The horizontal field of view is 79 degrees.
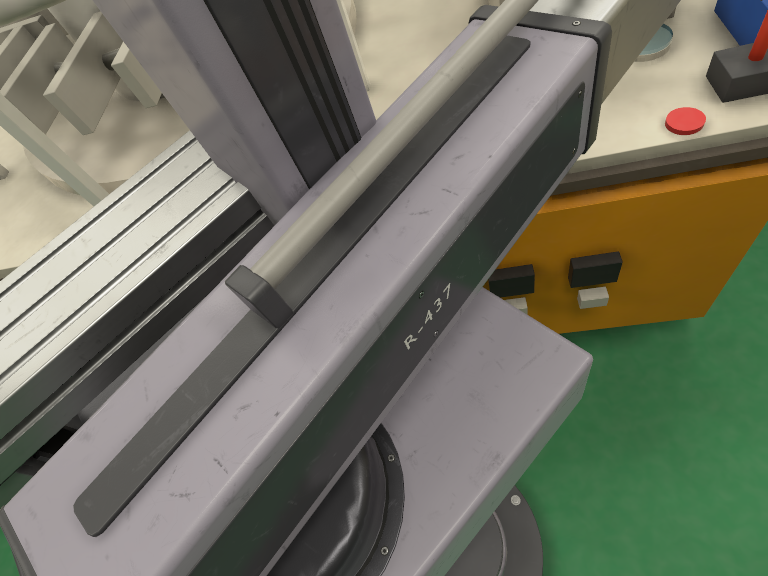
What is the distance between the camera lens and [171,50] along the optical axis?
0.688ft

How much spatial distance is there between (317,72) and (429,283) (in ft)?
0.406

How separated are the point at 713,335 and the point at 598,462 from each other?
0.541m

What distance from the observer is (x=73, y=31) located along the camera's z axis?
112.4 centimetres

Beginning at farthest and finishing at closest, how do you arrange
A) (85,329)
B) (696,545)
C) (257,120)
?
(696,545) → (85,329) → (257,120)

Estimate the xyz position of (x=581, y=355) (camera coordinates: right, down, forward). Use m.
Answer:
(0.144, 0.049, 0.338)

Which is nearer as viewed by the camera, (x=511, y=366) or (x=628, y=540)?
(x=511, y=366)

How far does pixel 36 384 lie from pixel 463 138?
0.976ft

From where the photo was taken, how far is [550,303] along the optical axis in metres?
1.183

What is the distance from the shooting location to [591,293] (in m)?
1.068

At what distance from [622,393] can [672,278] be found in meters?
0.466

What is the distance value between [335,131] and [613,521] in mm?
1369

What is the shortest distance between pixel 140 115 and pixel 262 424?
4.223 feet

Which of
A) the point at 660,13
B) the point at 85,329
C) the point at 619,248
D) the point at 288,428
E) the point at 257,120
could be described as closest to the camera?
the point at 288,428

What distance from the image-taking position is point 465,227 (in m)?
0.249

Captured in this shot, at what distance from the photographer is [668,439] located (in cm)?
130.9

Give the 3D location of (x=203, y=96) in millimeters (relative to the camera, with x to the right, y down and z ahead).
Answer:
(-89, -94, 228)

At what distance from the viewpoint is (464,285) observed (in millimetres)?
282

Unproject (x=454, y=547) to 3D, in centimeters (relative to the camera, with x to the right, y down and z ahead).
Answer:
(4.9, 18.1, 32.3)

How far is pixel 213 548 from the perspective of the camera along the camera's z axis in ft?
0.646

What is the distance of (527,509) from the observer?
1273mm

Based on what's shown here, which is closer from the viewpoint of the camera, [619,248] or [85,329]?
[85,329]

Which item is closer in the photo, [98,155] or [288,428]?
[288,428]
